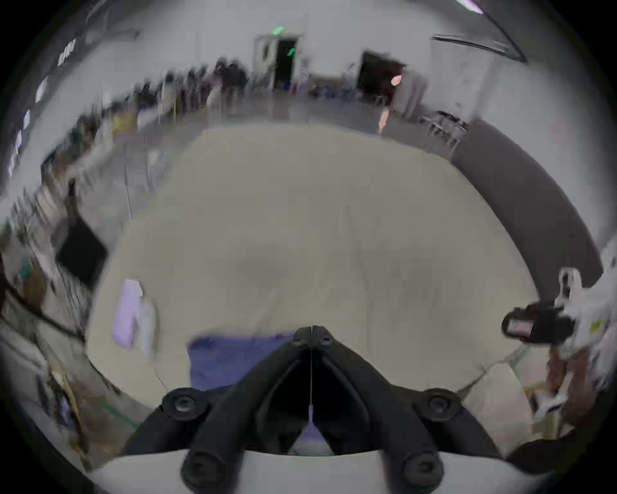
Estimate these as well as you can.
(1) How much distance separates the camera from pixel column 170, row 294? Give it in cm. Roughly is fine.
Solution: The camera is separated from pixel column 170, row 294 by 39 centimetres.
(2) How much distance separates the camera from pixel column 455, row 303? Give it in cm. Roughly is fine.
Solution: The camera is separated from pixel column 455, row 303 by 41 centimetres.
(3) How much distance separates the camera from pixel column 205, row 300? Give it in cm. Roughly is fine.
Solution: The camera is separated from pixel column 205, row 300 by 39 centimetres.
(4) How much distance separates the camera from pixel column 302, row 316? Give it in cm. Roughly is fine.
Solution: The camera is separated from pixel column 302, row 316 by 39 centimetres.
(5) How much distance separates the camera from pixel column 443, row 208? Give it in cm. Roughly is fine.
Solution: The camera is separated from pixel column 443, row 208 by 68 centimetres.
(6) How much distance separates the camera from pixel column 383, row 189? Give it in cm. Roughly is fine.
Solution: The camera is separated from pixel column 383, row 189 by 70 centimetres.
